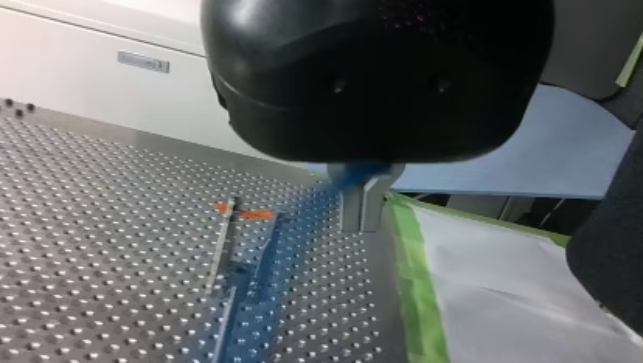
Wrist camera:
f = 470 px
Q1. Please compute the straight-line distance between the surface at (112, 81) and the surface at (219, 262). Tell me briefly.
A1. 0.825 m

Q2. Need to know the nearer one: the surface at (423, 207) or the surface at (173, 236). Tell me briefly.
A2. The surface at (173, 236), I think.

Q3. Can you tell how far the surface at (112, 81) is from the camera? Tell me briefly.
A3. Depth: 1.124 m.

